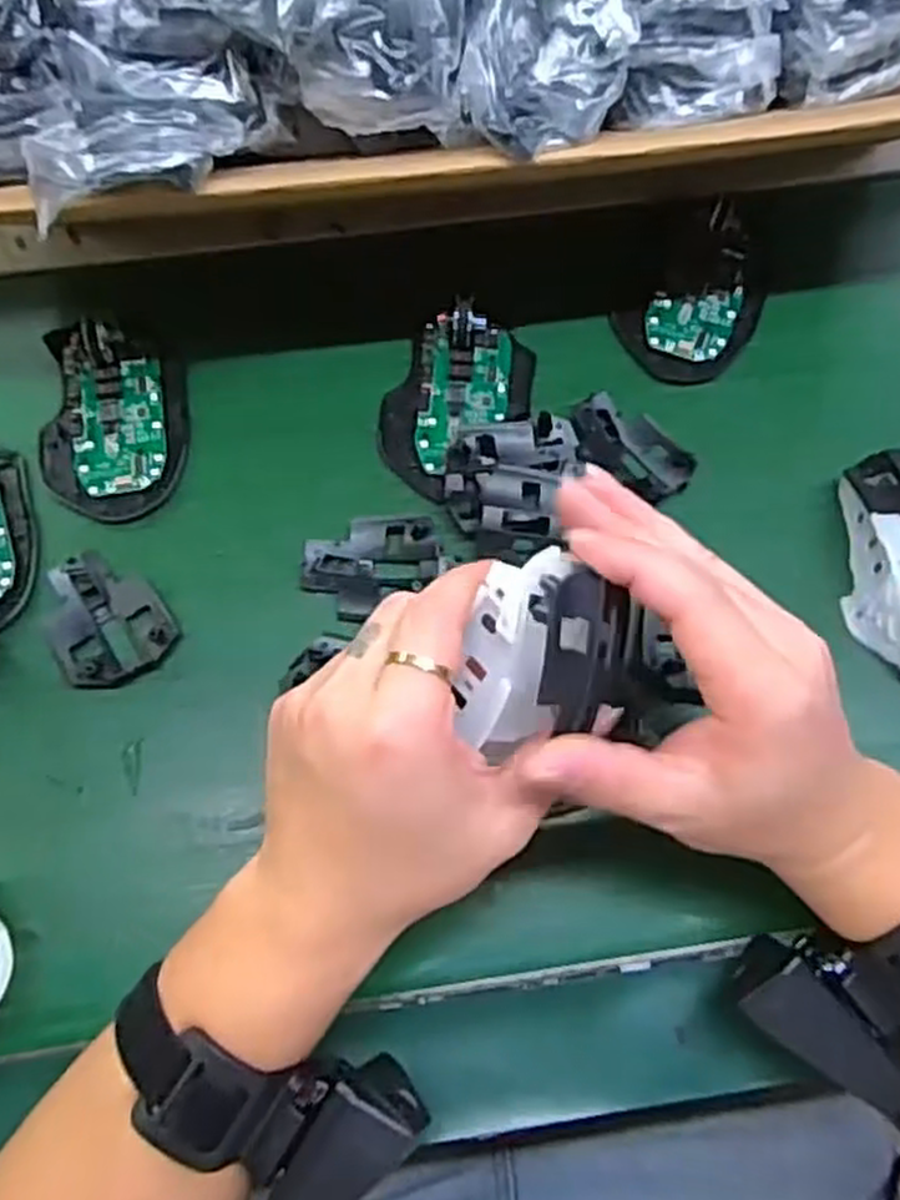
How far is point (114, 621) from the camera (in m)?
0.428
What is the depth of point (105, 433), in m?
0.452
